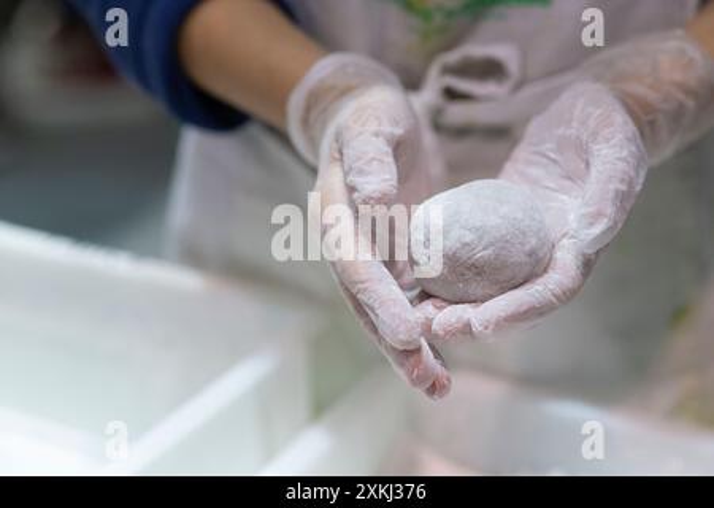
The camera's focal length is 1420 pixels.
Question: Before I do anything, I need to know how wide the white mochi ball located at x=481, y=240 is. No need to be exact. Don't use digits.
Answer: Seventy millimetres

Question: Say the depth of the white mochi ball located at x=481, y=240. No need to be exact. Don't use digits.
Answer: Seven hundred twenty-one millimetres

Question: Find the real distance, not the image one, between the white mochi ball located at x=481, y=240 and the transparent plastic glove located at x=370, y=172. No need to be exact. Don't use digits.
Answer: Seventy millimetres

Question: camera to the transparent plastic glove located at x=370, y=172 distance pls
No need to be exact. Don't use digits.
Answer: Seven hundred forty-four millimetres

